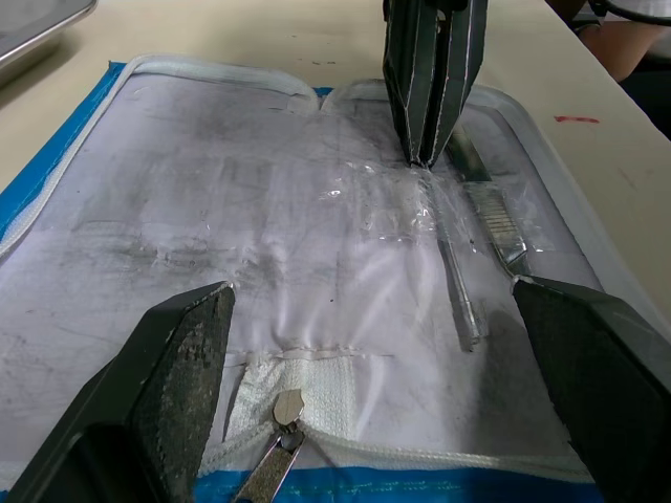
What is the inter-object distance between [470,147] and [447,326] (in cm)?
8.4

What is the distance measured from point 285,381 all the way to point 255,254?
4.0 centimetres

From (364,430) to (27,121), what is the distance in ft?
0.580

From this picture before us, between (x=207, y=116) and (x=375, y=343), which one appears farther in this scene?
(x=207, y=116)

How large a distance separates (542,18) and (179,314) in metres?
0.327

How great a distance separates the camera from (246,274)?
11.5 centimetres

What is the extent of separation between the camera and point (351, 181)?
14.3 cm

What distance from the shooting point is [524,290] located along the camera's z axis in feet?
0.303

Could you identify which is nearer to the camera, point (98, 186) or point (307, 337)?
point (307, 337)

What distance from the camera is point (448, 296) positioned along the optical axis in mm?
112

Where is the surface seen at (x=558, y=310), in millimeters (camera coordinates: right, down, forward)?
(43, 12, 80)

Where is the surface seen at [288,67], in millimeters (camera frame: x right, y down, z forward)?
(-25, -95, 216)

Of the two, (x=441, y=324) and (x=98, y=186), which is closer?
(x=441, y=324)

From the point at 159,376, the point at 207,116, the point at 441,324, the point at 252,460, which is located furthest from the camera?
the point at 207,116

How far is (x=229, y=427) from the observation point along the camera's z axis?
3.45 inches

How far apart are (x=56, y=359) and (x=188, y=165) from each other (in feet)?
0.253

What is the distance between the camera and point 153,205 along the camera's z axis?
13.1 cm

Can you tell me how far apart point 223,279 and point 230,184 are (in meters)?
0.040

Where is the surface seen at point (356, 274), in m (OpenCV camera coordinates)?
(0.006, 0.007, 0.117)

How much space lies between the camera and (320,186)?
14.1 centimetres

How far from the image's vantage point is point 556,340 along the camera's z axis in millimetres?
81

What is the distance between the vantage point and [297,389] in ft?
0.306

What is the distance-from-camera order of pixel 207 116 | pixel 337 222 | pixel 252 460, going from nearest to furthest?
pixel 252 460
pixel 337 222
pixel 207 116
